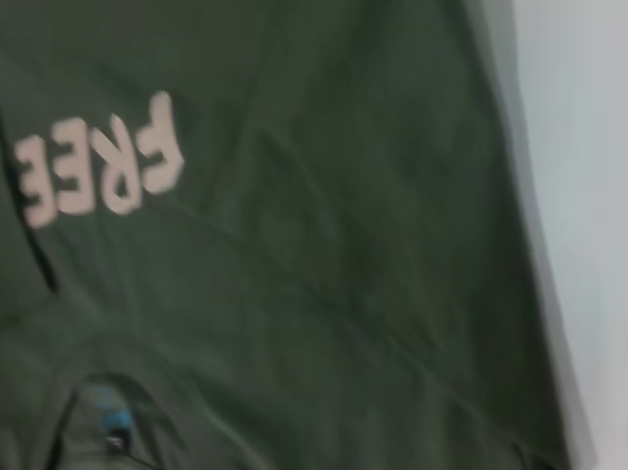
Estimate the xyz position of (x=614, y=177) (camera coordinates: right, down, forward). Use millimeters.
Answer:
(95, -18, 214)

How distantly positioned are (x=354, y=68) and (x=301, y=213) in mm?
65

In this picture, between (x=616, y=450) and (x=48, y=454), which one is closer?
(x=616, y=450)

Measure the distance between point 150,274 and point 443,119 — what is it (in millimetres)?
183

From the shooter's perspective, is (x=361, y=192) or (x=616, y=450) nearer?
(x=616, y=450)

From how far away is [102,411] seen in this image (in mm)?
387

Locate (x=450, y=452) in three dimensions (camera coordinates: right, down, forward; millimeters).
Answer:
(51, 82, 255)

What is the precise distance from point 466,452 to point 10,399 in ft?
1.036

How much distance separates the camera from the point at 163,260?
349 mm

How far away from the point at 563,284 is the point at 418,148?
72 millimetres

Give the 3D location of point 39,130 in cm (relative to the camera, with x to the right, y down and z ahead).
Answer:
(-16.3, -6.2, 41.0)

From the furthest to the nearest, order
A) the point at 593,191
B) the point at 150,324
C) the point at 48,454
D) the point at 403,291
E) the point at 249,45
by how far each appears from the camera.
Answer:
1. the point at 48,454
2. the point at 150,324
3. the point at 249,45
4. the point at 403,291
5. the point at 593,191

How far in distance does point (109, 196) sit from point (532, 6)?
24.3 cm

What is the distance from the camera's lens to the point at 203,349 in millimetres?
335

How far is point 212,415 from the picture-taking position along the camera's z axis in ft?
1.092

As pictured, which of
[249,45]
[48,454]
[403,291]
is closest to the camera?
[403,291]

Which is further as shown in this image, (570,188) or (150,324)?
(150,324)

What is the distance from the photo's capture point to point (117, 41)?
359 millimetres

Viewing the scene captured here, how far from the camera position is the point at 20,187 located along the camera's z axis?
426mm

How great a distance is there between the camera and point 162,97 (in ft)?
1.116

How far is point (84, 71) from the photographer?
14.92 inches

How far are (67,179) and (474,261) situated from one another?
0.256 meters

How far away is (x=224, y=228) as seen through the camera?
0.320 m
